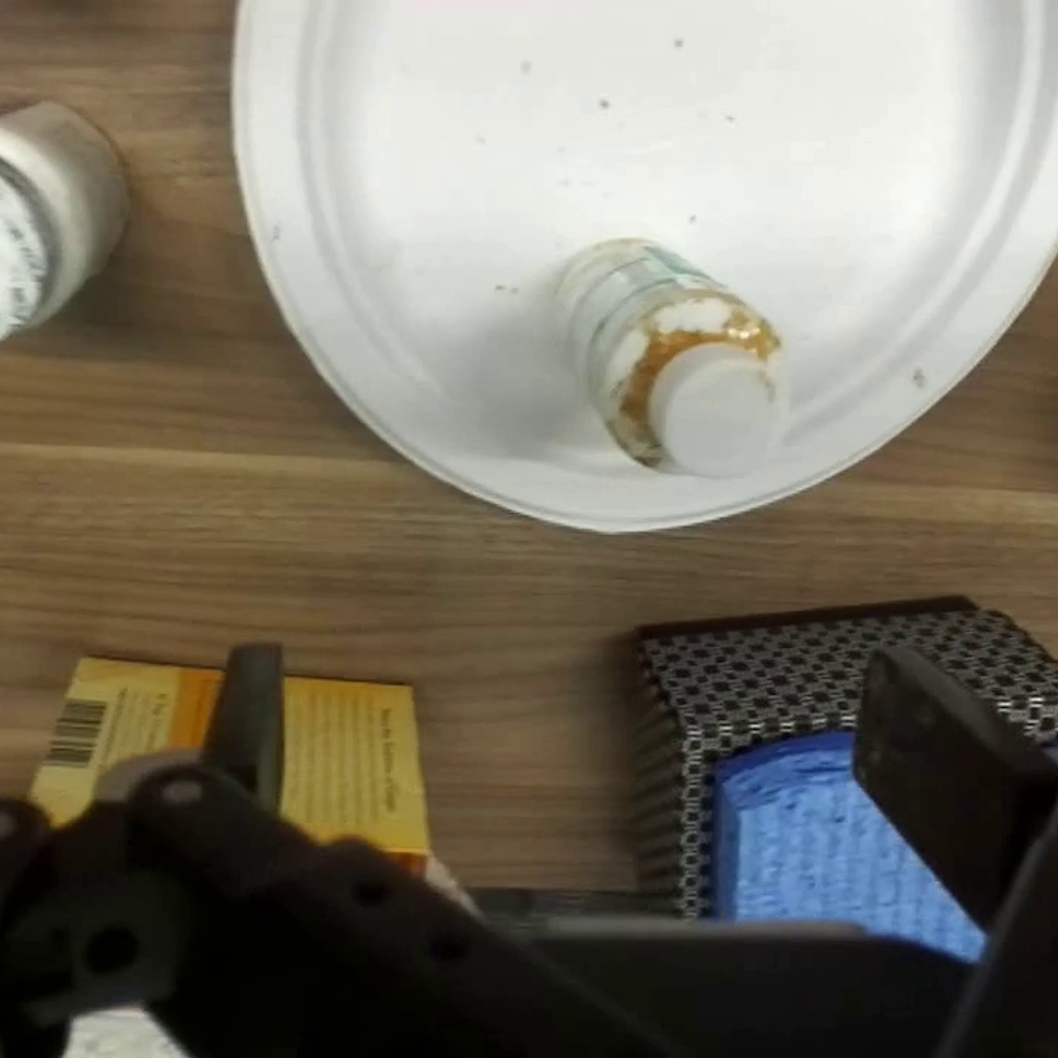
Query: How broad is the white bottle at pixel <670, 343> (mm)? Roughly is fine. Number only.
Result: 41
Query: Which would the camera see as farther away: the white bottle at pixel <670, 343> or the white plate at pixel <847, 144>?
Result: white plate
